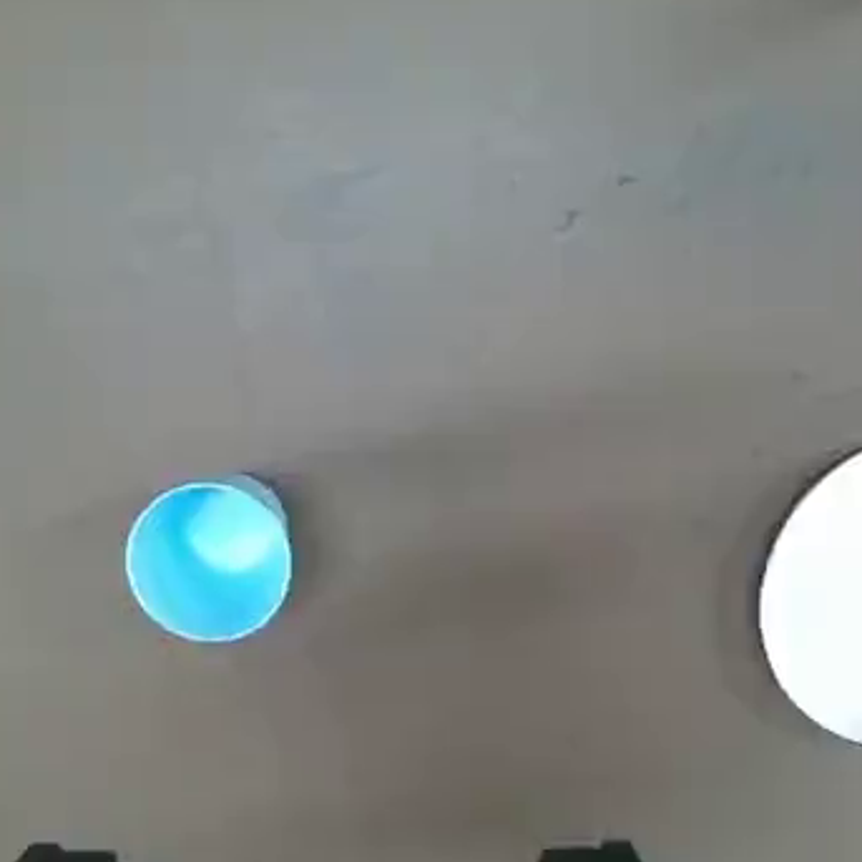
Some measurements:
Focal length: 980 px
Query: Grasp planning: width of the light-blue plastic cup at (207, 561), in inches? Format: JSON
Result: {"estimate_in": 3}
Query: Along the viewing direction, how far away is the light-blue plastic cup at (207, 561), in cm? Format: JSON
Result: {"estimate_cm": 53}
